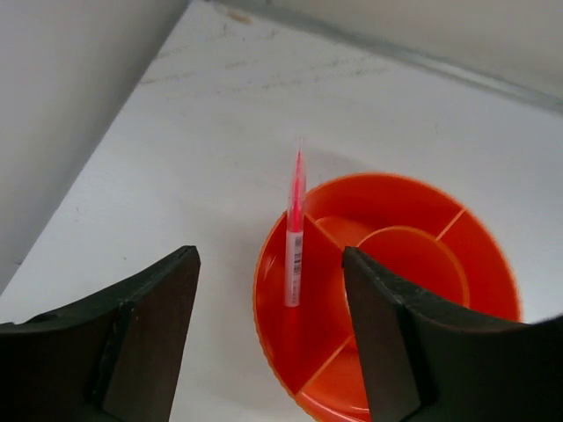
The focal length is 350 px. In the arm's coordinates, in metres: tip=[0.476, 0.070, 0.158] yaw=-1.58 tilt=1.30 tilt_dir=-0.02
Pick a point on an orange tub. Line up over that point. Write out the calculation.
Orange tub: at (413, 264)
Going straight down, the gripper lands at: (268, 279)
Offset right in the picture ≈ 0.076 m
Offset up in the picture ≈ 0.004 m
Picture right, in the arm's axes = (cos(yaw), sin(yaw)) = (cos(-1.58), sin(-1.58)) = (-0.009, -1.000)
Picture up, in the arm's axes = (-sin(yaw), cos(yaw)) = (1.000, -0.009)
Move = offset right × picture right + offset up × picture up = 0.076 × (-0.009, -1.000) + 0.004 × (1.000, -0.009) = (0.003, -0.076) m
New position = tip + move = (0.476, 0.070) + (0.003, -0.076) = (0.479, -0.006) m
Distance to move = √(0.003² + (-0.076)²) = 0.076 m
Lined up already (within 0.02 m)? 0.076 ≥ 0.02, so no
